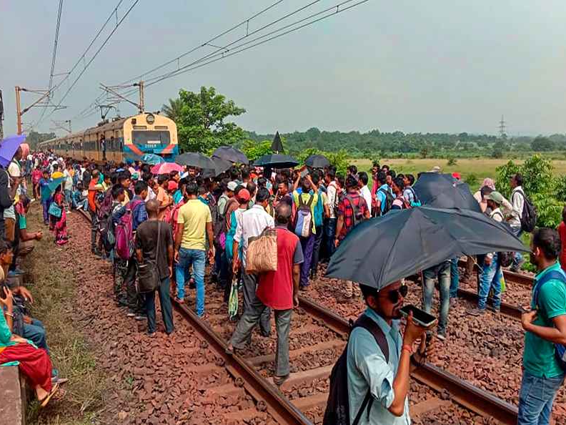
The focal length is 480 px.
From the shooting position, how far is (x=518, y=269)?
945cm

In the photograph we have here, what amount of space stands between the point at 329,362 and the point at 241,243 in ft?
5.83

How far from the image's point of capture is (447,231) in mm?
2524

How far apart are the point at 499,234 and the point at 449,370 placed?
3.33m

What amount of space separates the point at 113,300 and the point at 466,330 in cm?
549

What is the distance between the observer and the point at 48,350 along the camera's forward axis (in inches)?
224

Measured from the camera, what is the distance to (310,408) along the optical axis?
4759 mm

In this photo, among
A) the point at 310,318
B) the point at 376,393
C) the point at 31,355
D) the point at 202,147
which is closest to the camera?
the point at 376,393

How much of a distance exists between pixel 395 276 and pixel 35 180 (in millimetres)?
20544

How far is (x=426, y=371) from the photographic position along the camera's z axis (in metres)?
5.25

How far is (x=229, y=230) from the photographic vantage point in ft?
22.5

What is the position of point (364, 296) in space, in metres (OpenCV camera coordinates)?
(0.42, 0.44, 2.49)

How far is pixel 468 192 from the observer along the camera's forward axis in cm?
533

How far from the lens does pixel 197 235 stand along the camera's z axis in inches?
263

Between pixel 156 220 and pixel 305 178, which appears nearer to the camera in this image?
pixel 156 220

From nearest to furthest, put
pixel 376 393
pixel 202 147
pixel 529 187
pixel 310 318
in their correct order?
pixel 376 393
pixel 310 318
pixel 529 187
pixel 202 147

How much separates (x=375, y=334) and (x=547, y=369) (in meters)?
1.88

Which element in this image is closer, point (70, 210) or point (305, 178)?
point (305, 178)

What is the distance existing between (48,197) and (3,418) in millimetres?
10042

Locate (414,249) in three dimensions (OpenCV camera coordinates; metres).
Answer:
(0.67, 0.19, 2.44)

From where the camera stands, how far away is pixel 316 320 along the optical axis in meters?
6.91

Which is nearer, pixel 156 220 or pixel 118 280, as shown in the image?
pixel 156 220

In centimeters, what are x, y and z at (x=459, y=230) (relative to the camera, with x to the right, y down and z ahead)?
(95, 9, 256)
